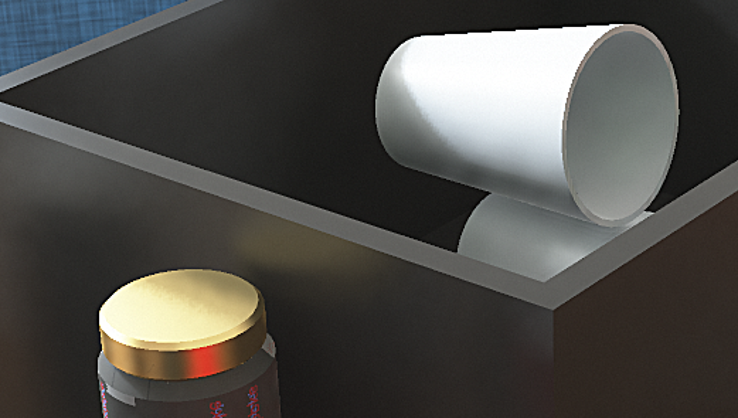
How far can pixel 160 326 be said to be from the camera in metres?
0.695

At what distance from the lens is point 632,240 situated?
2.233 ft

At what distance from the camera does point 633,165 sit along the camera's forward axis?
3.023 feet

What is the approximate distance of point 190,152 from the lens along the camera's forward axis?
92.1cm

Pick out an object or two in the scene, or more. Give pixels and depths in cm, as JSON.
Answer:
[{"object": "jar", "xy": [200, 397], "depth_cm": 69.0}, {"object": "cup", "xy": [519, 115], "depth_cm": 87.0}]

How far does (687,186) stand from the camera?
1.089 metres

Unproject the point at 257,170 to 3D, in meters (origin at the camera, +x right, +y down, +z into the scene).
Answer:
(-0.051, -0.018, 0.958)

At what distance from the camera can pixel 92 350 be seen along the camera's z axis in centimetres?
81.5

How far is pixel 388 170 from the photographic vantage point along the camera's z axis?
103.3cm

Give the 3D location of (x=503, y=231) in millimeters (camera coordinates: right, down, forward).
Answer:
(60, 10, 928)

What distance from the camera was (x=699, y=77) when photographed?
1059 mm
